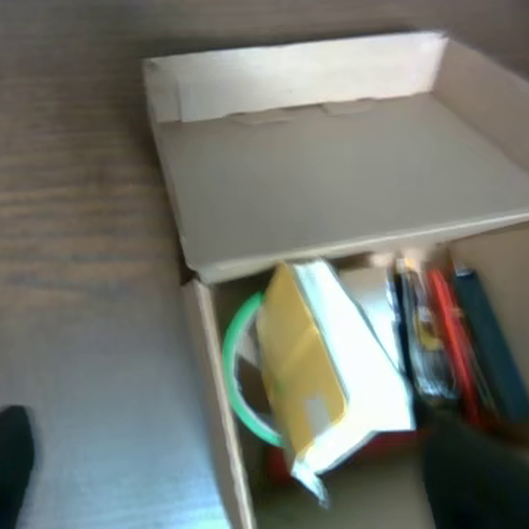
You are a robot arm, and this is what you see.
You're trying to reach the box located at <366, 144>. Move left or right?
To center on the box located at <366, 144>, the arm must translate right.
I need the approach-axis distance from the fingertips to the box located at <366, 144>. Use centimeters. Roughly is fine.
Ignoring sideways offset, the box located at <366, 144> is ahead of the fingertips along the tool axis by 21cm.
